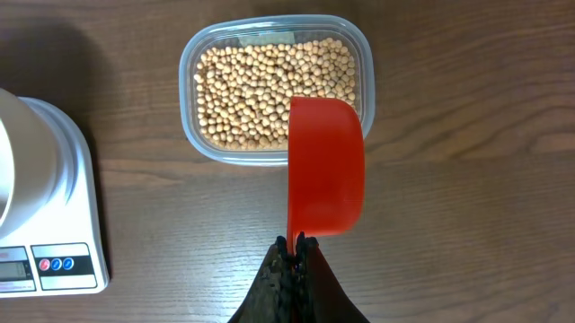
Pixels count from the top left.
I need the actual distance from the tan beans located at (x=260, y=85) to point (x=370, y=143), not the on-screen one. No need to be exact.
Looks like 13 centimetres.
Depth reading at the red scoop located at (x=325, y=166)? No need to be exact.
The camera is 9 centimetres from the red scoop located at (x=325, y=166).
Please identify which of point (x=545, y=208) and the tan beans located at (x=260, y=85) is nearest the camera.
The tan beans located at (x=260, y=85), by the look of it.
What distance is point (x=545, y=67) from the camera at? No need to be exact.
About 29 centimetres.
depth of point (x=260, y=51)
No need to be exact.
It's roughly 26 centimetres from the lens.
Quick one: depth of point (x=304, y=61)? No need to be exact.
Approximately 26 centimetres.
